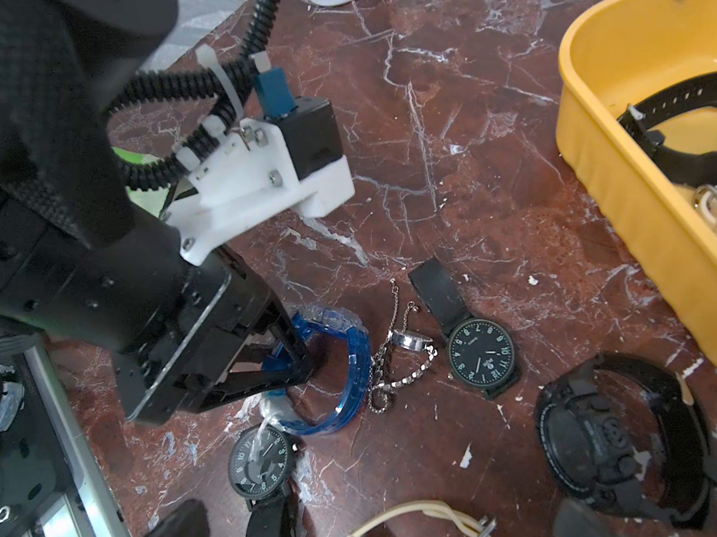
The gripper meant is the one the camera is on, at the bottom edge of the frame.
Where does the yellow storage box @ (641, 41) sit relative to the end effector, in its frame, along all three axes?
Roughly 18 cm right, 13 cm up and 23 cm forward.
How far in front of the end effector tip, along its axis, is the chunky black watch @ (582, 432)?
Around 5 cm forward.
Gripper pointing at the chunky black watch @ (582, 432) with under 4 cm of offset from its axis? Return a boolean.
False
